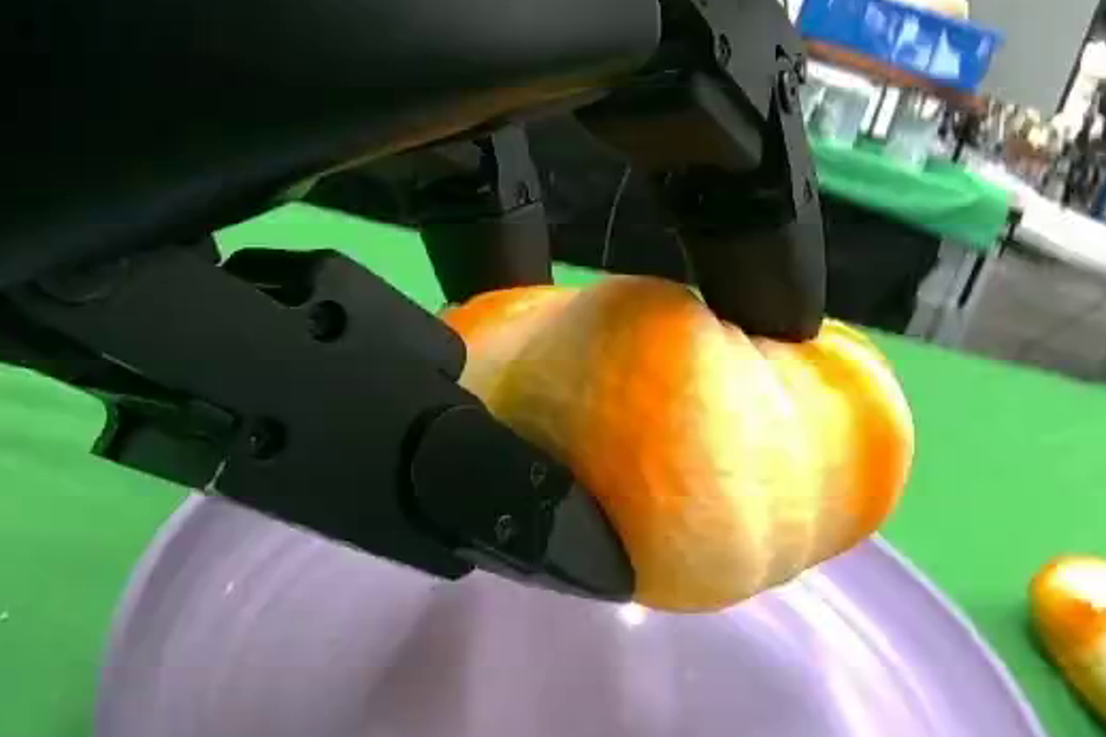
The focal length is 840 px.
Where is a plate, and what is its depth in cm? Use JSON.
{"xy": [303, 697], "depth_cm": 16.5}
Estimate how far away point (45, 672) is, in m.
0.159
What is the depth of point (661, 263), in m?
0.920
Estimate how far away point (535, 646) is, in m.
0.198
